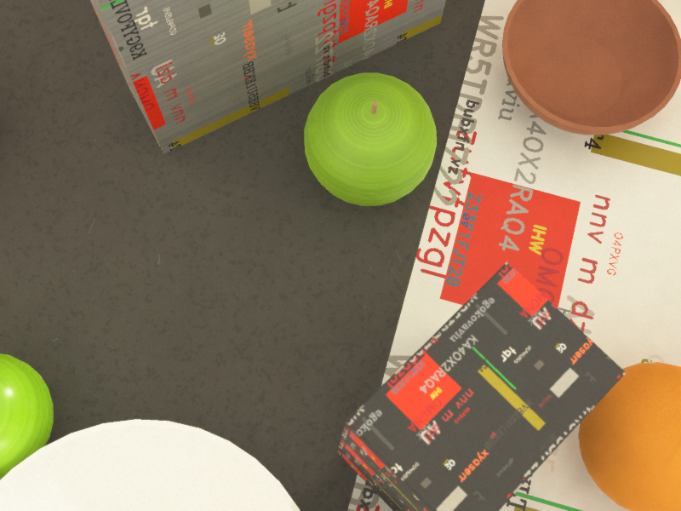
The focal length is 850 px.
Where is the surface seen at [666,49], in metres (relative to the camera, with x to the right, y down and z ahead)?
(0.197, -0.124, 0.514)

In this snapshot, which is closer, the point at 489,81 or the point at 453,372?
the point at 453,372

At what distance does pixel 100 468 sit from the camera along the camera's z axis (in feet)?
1.452

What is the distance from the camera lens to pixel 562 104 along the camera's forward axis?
0.529 metres

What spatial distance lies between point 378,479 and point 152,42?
0.762ft

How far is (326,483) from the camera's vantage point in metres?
0.464

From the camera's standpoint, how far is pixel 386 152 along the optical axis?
17.81 inches

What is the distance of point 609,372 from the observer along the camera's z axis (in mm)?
322

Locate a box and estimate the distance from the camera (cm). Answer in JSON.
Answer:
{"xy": [478, 403], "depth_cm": 31.8}

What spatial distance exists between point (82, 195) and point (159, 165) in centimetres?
4.9

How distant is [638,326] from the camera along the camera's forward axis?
1.617ft

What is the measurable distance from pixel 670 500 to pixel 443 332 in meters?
0.168

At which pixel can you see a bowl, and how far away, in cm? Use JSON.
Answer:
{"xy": [592, 61], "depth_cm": 53.8}

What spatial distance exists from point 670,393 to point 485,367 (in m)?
0.141

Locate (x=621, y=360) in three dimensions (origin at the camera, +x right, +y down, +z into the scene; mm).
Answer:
(161, 60, 487)

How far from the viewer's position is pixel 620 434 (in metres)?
0.413

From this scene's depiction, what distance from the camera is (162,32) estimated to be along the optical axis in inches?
16.01

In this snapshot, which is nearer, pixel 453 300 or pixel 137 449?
pixel 137 449
